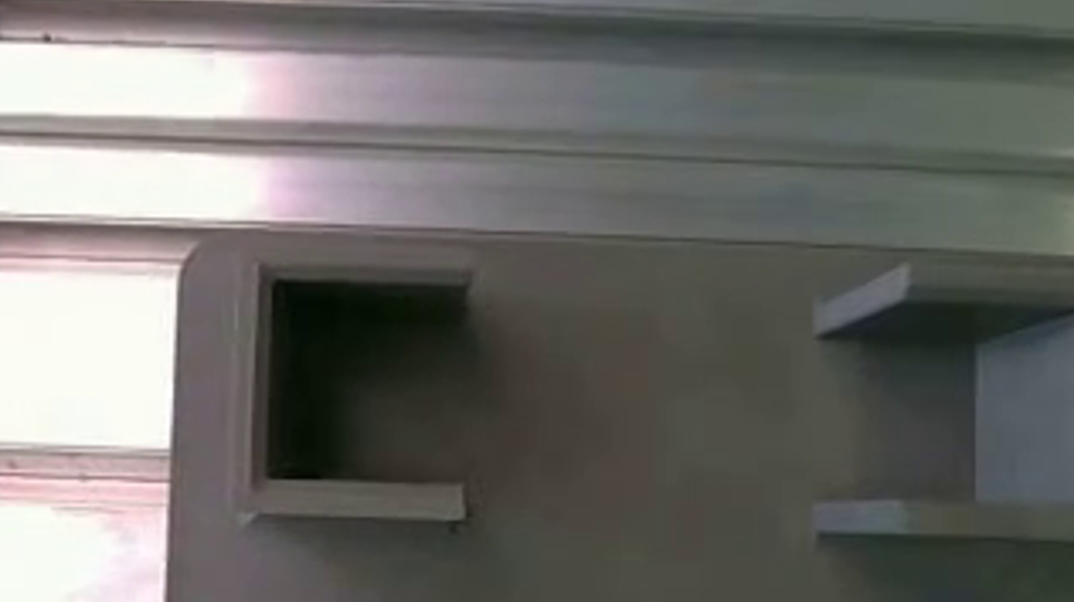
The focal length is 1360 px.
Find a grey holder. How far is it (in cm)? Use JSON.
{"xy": [1045, 335], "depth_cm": 20.4}
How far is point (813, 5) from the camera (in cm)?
23.5
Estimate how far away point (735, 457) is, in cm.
22.7
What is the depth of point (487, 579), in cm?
22.6
